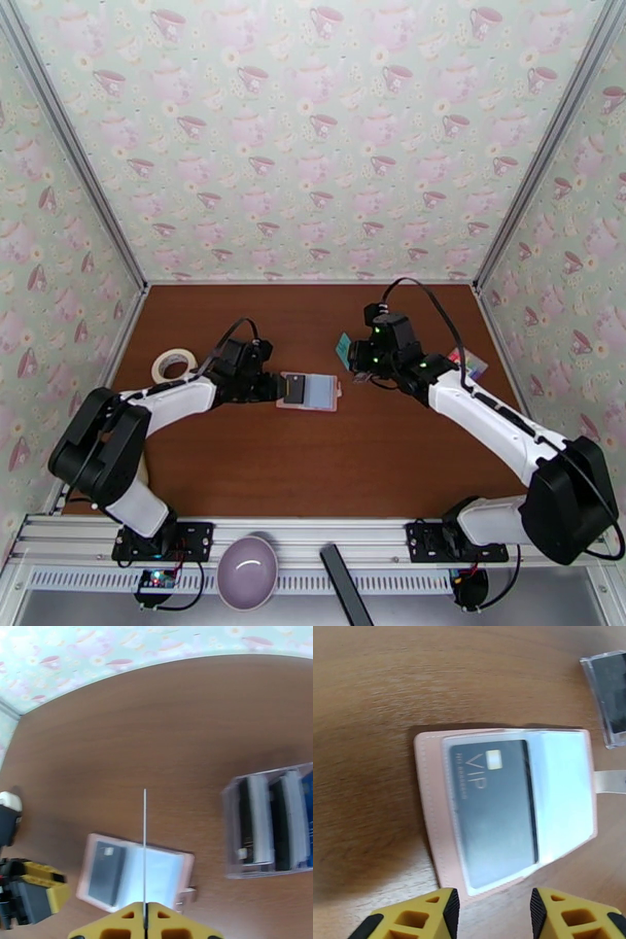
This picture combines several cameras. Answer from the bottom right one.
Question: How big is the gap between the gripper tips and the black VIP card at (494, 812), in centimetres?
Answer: 5.2cm.

